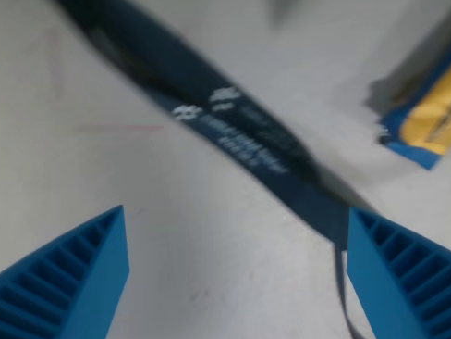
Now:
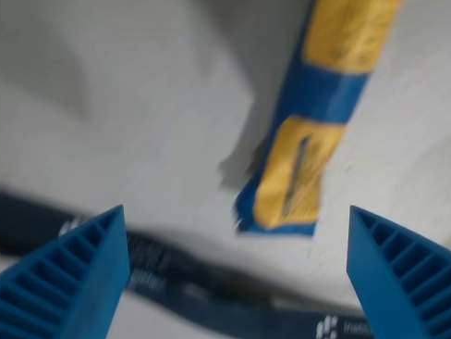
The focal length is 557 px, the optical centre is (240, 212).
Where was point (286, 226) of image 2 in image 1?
[422, 150]
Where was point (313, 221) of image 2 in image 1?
[439, 156]
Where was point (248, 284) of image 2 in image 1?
[345, 199]
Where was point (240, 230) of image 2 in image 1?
[381, 141]
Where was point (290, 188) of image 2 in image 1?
[445, 117]
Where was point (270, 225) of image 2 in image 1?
[411, 144]
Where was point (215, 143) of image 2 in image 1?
[378, 62]
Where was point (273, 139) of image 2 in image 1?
[442, 71]
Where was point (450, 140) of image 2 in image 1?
out of view
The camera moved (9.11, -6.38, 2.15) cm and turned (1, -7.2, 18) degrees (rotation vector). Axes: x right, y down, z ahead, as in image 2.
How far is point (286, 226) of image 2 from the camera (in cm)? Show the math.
Same point in image 1: (422, 150)
Lens distortion: small
With the camera's turn undone = (422, 150) rotated by (-1, 7.2, -18) degrees = (473, 90)
Shift in x = 473 - 286 = 187 px
Pixels from centre = 473 - 240 = 233 px
Depth = (focal length * move right - pixels from centre * move ahead) / shift = (557 * 9.11 - 233 * 2.15) / 187 = (5074.27 - 500.95) / 187 = 4573.32 / 187 = 24.5 cm
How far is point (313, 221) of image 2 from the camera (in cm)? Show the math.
Same point in image 1: (439, 156)
Lens distortion: small
With the camera's turn undone = (439, 156) rotated by (-1, 7.2, -18) degrees = (493, 90)
Shift in x = 493 - 313 = 180 px
Pixels from centre = 493 - 240 = 253 px
Depth = (focal length * move right - pixels from centre * move ahead) / shift = (557 * 9.11 - 253 * 2.15) / 180 = (5074.27 - 543.95) / 180 = 4530.32 / 180 = 25.2 cm
